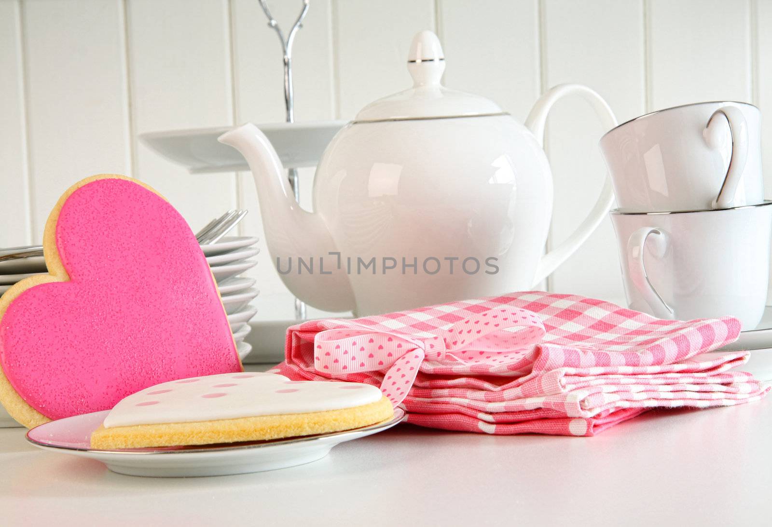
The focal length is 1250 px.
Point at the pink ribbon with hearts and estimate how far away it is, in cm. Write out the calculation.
Pixel: (422, 345)
Opposite edges: (316, 362), (543, 327)
Size in pixels = √((543 - 316)² + (362 - 327)²) = 230 px
Actual size ≈ 10.5 cm
Depth = focal length × actual size / size in pixels = 1250 × 10.5 / 230 = 57.1 cm
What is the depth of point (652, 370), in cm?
56.2
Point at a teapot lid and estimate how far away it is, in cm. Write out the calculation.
Pixel: (427, 91)
Opposite edges: (354, 117), (498, 105)
Size in pixels = √((498 - 354)² + (117 - 105)²) = 144 px
Actual size ≈ 8.6 cm
Depth = focal length × actual size / size in pixels = 1250 × 8.6 / 144 = 74.7 cm
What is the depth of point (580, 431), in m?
0.54
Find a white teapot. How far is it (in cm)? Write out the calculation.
Pixel: (420, 197)
Opposite edges: (266, 231), (614, 123)
Size in pixels = √((614 - 266)² + (231 - 123)²) = 364 px
Actual size ≈ 21.3 cm
Depth = focal length × actual size / size in pixels = 1250 × 21.3 / 364 = 73.1 cm
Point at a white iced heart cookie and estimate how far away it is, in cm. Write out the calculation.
Pixel: (237, 410)
Opposite edges: (93, 433), (388, 400)
Size in pixels = √((388 - 93)² + (433 - 400)²) = 297 px
Actual size ≈ 11.7 cm
Depth = focal length × actual size / size in pixels = 1250 × 11.7 / 297 = 49.2 cm
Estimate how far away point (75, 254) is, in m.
0.59
